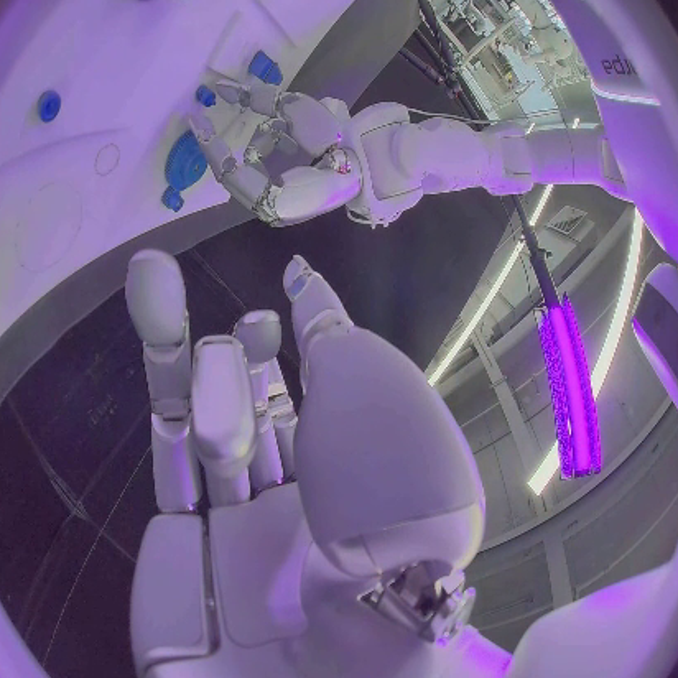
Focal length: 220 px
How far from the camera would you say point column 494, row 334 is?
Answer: 313.7 centimetres, roughly.
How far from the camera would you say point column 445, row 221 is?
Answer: 98.1 centimetres, roughly.
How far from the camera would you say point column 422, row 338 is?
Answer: 120.2 centimetres, roughly.
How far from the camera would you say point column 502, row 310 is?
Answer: 315.6 centimetres, roughly.
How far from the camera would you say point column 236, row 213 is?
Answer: 42.6 centimetres, roughly.
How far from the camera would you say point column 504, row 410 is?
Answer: 175.2 centimetres, roughly.
